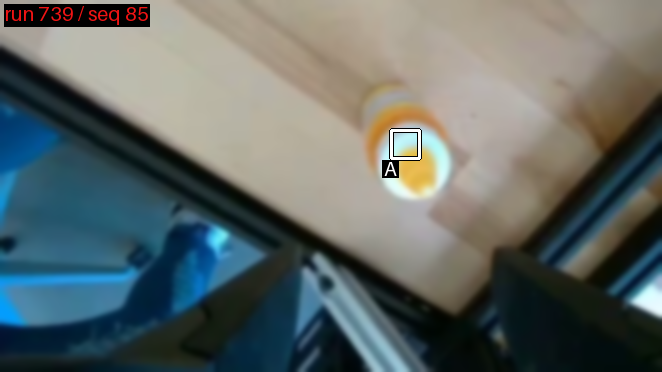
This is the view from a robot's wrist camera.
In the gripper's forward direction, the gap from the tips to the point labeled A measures 7 cm.
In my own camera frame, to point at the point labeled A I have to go up.
